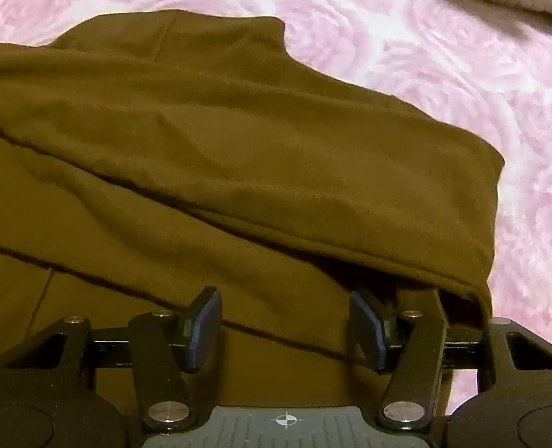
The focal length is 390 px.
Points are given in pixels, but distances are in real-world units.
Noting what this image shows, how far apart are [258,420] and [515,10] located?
0.531 m

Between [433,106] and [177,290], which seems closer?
[177,290]

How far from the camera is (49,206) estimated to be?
21.5cm

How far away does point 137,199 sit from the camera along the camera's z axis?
0.721ft

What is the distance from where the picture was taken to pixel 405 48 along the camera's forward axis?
32.1cm

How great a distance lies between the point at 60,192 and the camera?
0.722 feet

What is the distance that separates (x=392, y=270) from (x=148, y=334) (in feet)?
0.428

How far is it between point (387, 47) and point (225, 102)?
15.9 centimetres

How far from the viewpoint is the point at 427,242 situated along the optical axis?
191 mm

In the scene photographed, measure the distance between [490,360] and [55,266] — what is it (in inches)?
8.14

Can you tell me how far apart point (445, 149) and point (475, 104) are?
0.279ft

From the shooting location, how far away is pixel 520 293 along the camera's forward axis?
0.699 ft

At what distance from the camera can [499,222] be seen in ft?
0.780

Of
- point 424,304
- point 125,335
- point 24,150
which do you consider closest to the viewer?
point 125,335

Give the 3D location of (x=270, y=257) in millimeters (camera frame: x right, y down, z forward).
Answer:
(-3, 17, 205)

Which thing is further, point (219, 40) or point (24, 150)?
point (219, 40)

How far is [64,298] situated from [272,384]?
11.4cm

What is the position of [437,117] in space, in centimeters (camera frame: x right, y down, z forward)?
(12.2, -8.0, 28.1)

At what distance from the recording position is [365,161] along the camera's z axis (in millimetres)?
236

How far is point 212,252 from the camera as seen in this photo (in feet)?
0.670

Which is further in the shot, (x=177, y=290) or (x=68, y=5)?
(x=68, y=5)

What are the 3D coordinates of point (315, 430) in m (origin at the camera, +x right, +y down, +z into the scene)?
(0.006, 0.032, 0.056)

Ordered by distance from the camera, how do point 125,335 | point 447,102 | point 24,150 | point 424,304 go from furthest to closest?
point 447,102 → point 24,150 → point 424,304 → point 125,335
